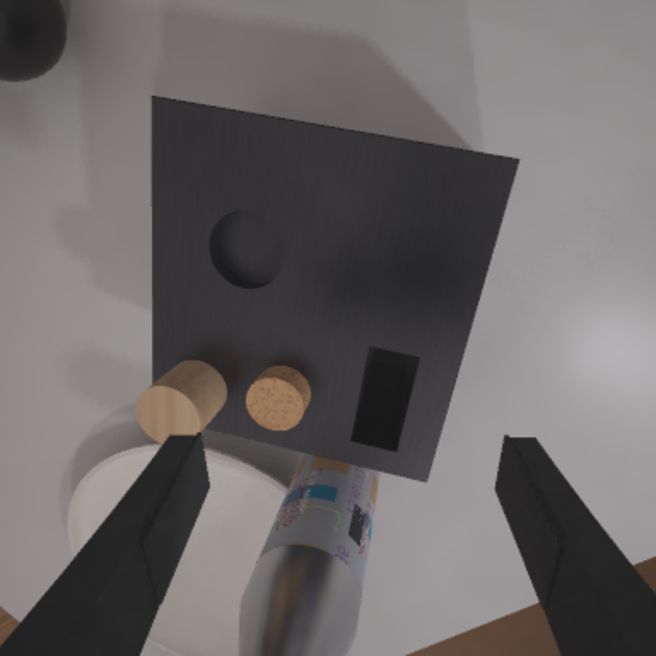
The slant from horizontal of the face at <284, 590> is 69 deg.
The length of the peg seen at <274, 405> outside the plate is 0.011 m.
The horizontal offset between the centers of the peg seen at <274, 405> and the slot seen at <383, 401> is 0.040 m.
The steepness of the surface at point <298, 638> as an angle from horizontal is 69 deg.
